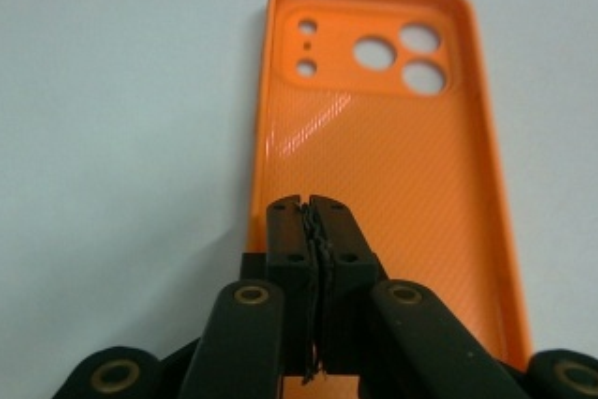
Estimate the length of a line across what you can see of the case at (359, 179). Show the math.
True size ≈ 7.8 cm
Endpoints: (255, 179), (499, 179)
Size in pixels = 499 - 255 = 244 px
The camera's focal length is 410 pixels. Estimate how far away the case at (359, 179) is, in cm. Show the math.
Depth = focal length * true size / size in pixels = 410 * 7.8 / 244 = 13.1 cm
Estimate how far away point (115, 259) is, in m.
0.118
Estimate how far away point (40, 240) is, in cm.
11.9
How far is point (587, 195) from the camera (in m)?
0.134
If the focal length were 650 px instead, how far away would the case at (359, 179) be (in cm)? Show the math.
Depth = focal length * true size / size in pixels = 650 * 7.8 / 244 = 20.8 cm
